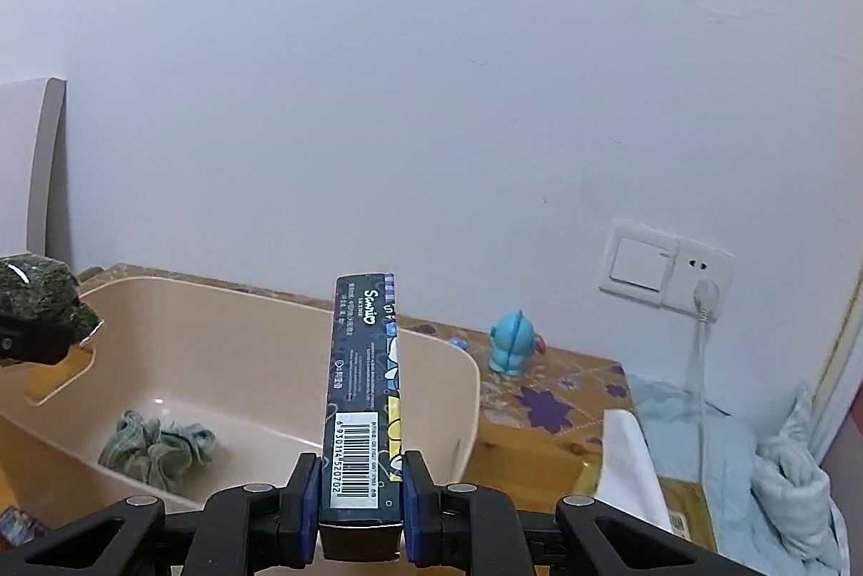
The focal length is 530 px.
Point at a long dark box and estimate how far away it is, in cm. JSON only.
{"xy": [366, 384], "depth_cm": 14.2}
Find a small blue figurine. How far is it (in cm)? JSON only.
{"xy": [512, 342], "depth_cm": 55.5}
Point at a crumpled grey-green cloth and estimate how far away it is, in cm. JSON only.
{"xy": [156, 445], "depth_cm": 34.6}
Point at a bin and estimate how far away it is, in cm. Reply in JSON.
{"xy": [466, 370], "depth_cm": 34.3}
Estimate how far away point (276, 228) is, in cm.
67.9
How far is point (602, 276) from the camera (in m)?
0.605
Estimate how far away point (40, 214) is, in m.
0.685
